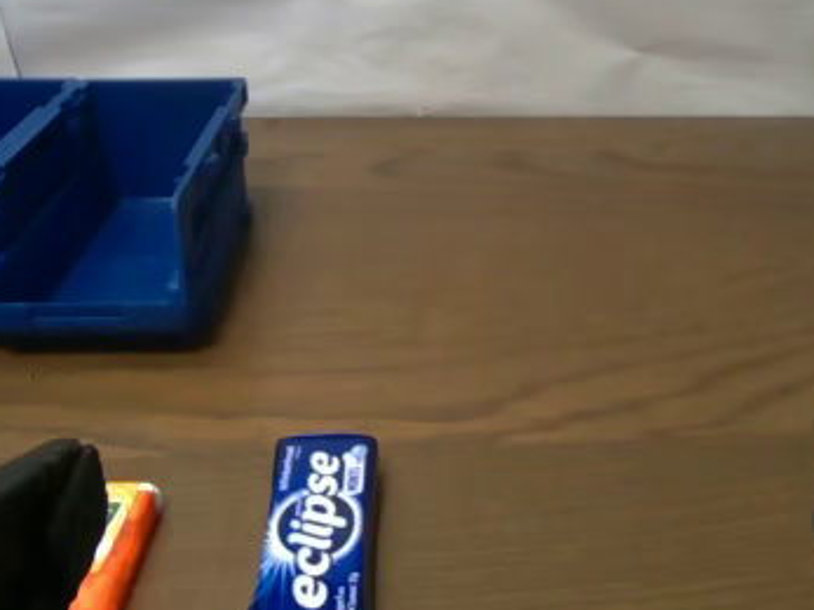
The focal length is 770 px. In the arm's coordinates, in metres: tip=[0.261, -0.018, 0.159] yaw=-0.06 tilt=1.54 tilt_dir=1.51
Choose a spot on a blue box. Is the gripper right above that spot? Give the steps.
Blue box: pixel (310, 531)
Where the gripper would land: below the picture
Offset right in the picture: about -0.051 m
Offset up in the picture: about 0.097 m
Picture right, in the arm's axes = (cos(yaw), sin(yaw)) = (cos(-0.06), sin(-0.06)) = (0.998, -0.060)
Picture up, in the arm's axes = (-sin(yaw), cos(yaw)) = (0.060, 0.998)
Move = offset right * picture right + offset up * picture up = -0.051 * (0.998, -0.060) + 0.097 * (0.060, 0.998) = (-0.045, 0.100) m
Goal = tip + move = (0.261, -0.018) + (-0.045, 0.100) = (0.216, 0.082) m
Distance to move = sqrt((-0.045)^2 + 0.100^2) = 0.110 m
Lined up (within 0.02 m)? 0.110 >= 0.02, so no
